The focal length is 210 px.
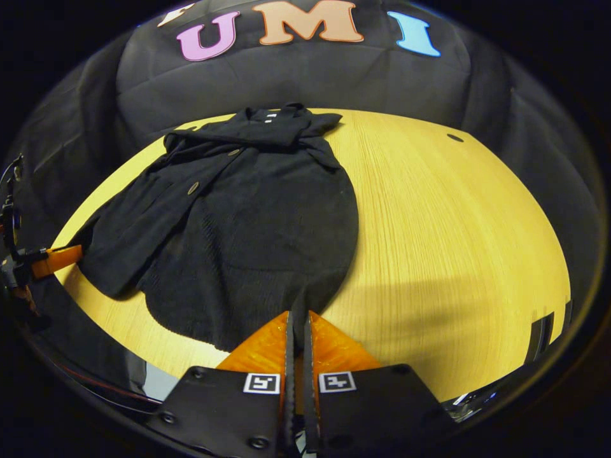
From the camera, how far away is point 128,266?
16.2 cm

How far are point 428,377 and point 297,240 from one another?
6.87 inches

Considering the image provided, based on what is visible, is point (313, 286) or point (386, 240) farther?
point (386, 240)

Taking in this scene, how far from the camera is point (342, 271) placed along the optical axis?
0.528 ft

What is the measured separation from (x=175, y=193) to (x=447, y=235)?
13.33 inches

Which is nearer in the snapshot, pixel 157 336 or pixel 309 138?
pixel 157 336

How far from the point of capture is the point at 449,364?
9.9 cm

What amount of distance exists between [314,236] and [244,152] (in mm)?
197

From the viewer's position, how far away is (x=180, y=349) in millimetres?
116

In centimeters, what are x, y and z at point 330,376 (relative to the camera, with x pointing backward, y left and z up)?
(-6.0, -1.0, -6.3)

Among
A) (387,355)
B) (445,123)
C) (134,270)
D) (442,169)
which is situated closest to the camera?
(387,355)

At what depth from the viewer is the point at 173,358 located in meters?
0.109

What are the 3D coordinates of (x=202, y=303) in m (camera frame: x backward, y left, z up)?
(-0.144, 0.083, -0.067)

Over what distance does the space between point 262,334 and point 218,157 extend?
1.000 ft

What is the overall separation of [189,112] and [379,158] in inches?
31.60

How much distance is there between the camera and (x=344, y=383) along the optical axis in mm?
55

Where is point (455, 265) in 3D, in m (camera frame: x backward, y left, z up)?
(-0.166, -0.149, -0.036)

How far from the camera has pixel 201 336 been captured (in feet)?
0.412

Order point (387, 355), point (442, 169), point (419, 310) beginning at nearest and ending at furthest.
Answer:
point (387, 355) < point (419, 310) < point (442, 169)

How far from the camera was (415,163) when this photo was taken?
0.314 metres

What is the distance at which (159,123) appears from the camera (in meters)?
0.674

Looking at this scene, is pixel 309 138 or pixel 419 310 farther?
pixel 309 138

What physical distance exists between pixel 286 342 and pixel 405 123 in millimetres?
680
